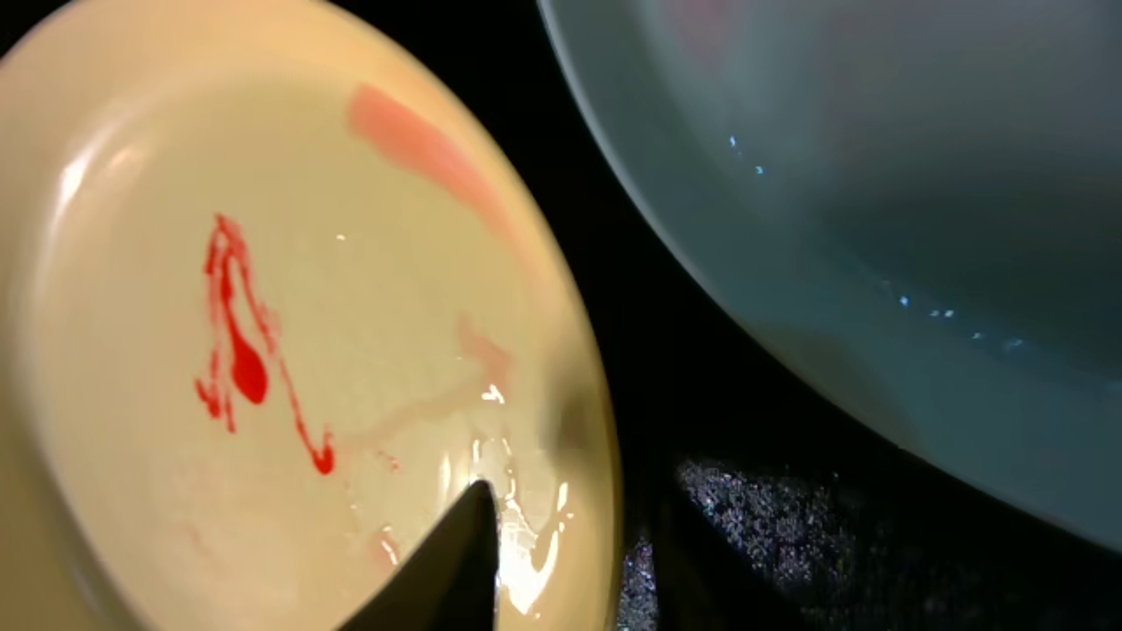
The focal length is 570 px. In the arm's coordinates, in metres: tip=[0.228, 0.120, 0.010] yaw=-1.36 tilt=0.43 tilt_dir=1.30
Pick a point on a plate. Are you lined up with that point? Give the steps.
Plate: at (302, 347)
Going straight down, the gripper lands at: (576, 491)
Offset right in the picture ≈ -0.062 m
Offset up in the picture ≈ 0.020 m
Picture right, in the arm's axes = (cos(yaw), sin(yaw)) = (cos(-1.36), sin(-1.36)) = (0.209, -0.978)
Picture up, in the arm's axes = (-sin(yaw), cos(yaw)) = (0.978, 0.209)
Move = offset right × picture right + offset up × picture up = -0.062 × (0.209, -0.978) + 0.020 × (0.978, 0.209) = (0.007, 0.065) m
New position = tip + move = (0.228, 0.120) + (0.007, 0.065) = (0.235, 0.185) m
Distance to move = √(0.007² + 0.065²) = 0.065 m
Lined up (within 0.02 m)? 0.065 ≥ 0.02, so no
